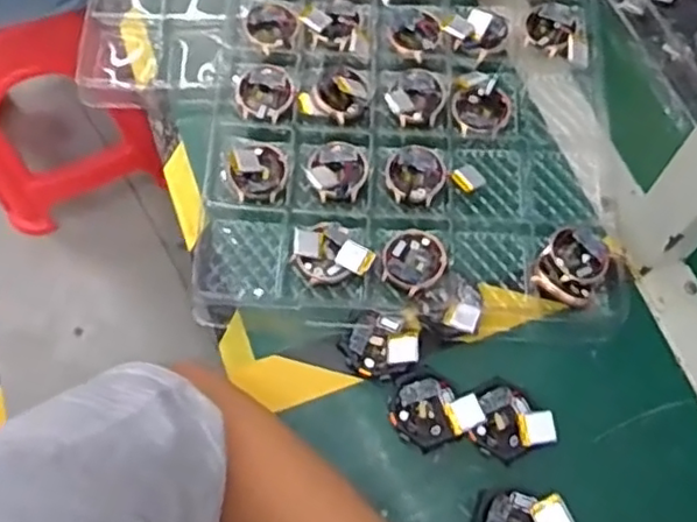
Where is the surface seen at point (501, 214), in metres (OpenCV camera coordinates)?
(0.116, -0.035, 0.536)

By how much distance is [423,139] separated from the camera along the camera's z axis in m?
0.55

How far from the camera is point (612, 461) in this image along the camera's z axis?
46.5 centimetres

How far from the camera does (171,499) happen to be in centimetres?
35.4

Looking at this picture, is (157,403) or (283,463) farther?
(283,463)

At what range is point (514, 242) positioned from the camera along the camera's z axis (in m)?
0.52

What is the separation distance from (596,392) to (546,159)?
0.601 feet

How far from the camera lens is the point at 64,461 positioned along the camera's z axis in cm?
29.8

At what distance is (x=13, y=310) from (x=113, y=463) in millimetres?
1156

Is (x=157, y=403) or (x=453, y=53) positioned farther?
(x=453, y=53)

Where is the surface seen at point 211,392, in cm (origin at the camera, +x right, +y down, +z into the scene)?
(-8.4, 8.1, 43.6)

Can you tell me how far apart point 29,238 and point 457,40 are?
106.7cm

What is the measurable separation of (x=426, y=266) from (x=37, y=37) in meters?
0.82

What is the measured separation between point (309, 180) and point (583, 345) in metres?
0.23

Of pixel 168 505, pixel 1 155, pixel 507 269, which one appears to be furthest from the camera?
pixel 1 155

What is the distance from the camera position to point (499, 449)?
0.46 metres

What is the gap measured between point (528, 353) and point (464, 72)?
230 millimetres

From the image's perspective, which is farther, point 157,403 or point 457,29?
point 457,29

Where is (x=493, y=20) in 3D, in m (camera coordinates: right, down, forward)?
(0.117, -0.194, 0.581)

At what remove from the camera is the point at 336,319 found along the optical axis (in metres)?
0.50

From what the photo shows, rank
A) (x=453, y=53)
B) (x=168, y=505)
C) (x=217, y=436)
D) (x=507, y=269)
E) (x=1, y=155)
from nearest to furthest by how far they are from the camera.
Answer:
(x=168, y=505)
(x=217, y=436)
(x=507, y=269)
(x=453, y=53)
(x=1, y=155)

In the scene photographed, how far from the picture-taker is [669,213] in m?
0.46

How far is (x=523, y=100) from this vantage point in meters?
0.56
